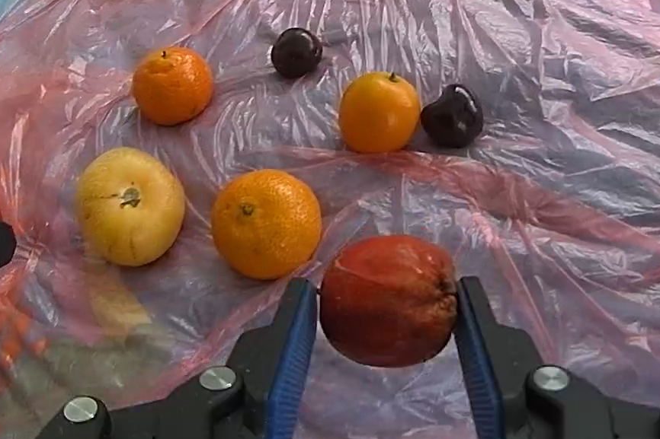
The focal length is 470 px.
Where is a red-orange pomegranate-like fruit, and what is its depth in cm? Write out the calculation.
Pixel: (389, 297)
Edge pixels: (320, 303), (456, 299)
Size in pixels = √((456 - 320)² + (303 - 299)²) = 136 px
Real size ≈ 3.3 cm
Depth = focal length × real size / size in pixels = 470 × 3.3 / 136 = 11.4 cm
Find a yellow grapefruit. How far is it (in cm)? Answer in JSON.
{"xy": [129, 204], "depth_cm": 17.6}
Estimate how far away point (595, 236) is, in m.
0.183
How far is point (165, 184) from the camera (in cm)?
18.8
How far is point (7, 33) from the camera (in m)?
0.302
